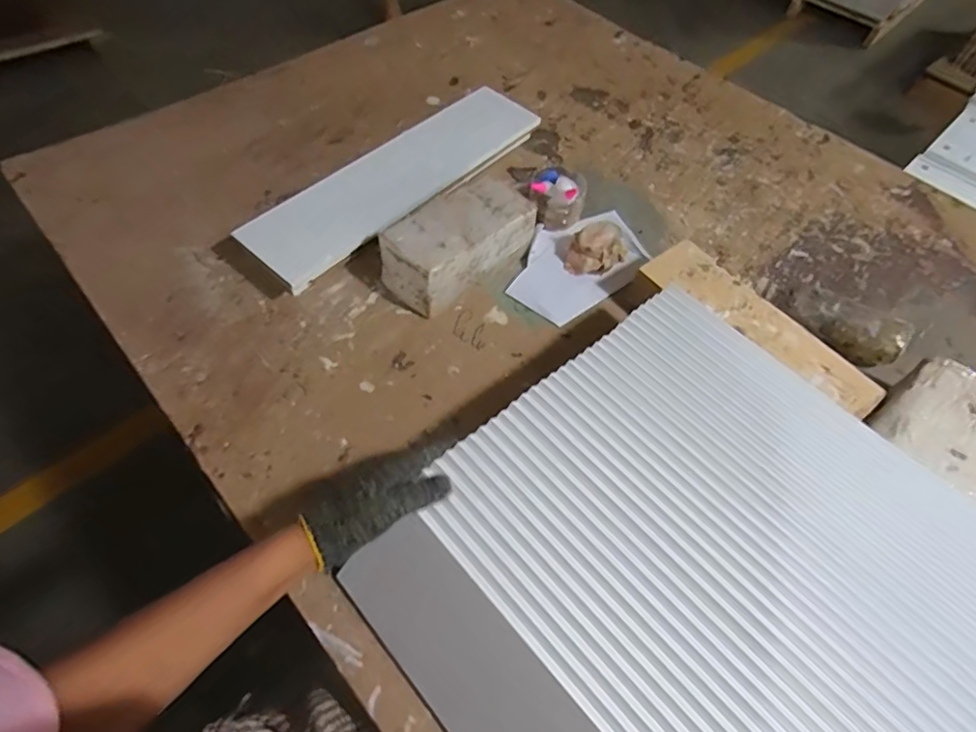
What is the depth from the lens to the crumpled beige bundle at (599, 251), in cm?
85.9
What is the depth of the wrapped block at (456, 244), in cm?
81.5
